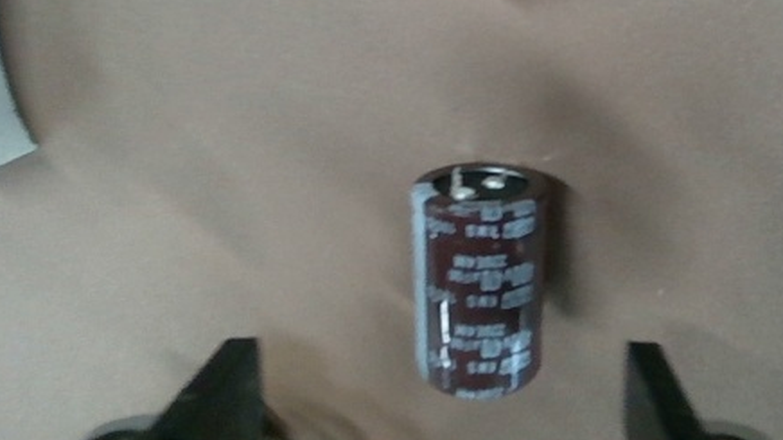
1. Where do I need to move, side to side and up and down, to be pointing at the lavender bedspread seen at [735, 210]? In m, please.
not in frame
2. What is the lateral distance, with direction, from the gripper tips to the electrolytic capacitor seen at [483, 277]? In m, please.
right by 0.010
